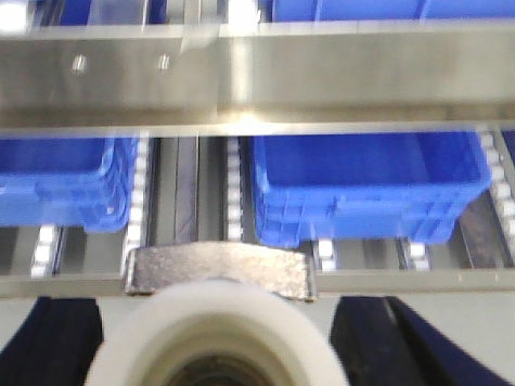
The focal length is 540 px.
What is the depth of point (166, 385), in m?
0.09
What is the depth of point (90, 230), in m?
0.87
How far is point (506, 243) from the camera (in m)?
0.89
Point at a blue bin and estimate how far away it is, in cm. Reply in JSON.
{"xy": [403, 169], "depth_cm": 91.7}
